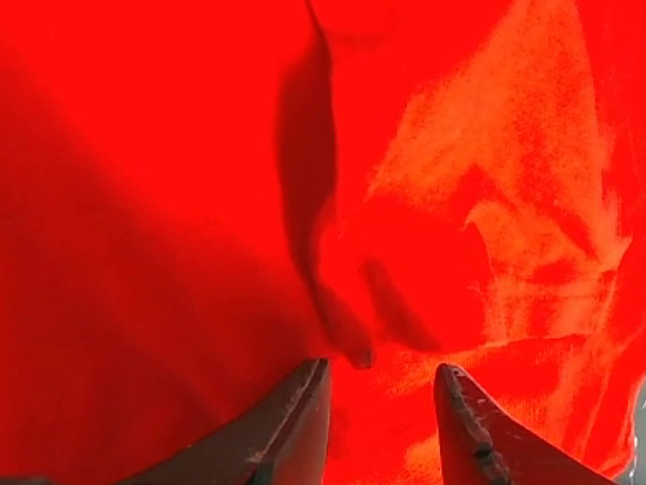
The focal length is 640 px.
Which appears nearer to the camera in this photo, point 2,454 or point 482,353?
point 2,454

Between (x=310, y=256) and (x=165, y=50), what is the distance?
5.1cm

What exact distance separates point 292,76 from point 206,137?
24 mm

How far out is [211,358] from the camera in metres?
0.130

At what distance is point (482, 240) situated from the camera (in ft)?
0.592

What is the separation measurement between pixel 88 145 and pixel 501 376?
15.1 centimetres

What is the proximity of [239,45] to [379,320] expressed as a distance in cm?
6.9

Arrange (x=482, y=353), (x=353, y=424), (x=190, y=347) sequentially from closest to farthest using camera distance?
(x=190, y=347), (x=353, y=424), (x=482, y=353)

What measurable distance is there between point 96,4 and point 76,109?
0.66 inches

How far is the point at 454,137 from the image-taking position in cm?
15.4

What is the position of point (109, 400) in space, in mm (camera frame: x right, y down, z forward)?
(-38, 28, 117)

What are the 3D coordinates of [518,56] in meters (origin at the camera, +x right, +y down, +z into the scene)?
(0.047, -0.044, 0.154)

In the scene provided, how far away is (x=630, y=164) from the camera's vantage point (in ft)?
0.817

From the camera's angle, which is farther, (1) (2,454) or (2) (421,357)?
(2) (421,357)

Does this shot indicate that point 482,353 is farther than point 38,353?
Yes

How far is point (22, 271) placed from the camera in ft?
0.345

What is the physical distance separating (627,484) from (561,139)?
0.762 feet

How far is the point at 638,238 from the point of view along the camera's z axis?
262 millimetres

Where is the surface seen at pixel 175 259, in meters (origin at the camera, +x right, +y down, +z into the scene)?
(-0.027, 0.003, 0.123)

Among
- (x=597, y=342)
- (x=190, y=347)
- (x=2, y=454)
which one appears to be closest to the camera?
(x=2, y=454)

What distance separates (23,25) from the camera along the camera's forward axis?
0.332ft

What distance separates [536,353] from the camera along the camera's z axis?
0.219 m

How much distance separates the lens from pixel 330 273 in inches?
5.59
